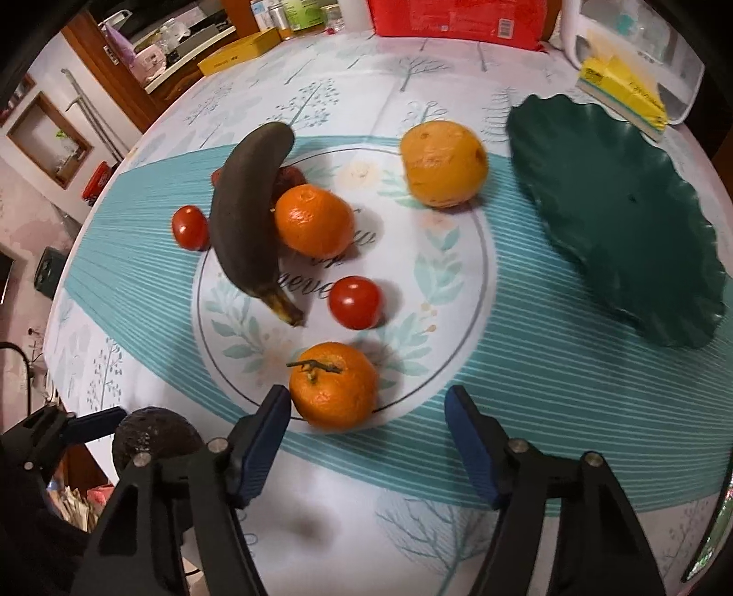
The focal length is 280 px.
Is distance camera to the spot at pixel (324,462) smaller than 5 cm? no
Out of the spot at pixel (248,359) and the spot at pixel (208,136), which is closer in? the spot at pixel (248,359)
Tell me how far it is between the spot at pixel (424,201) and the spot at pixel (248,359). about 13.5 cm
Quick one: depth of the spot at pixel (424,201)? about 14.4 cm
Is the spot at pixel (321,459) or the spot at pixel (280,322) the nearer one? the spot at pixel (321,459)
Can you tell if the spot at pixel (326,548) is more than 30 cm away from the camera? no
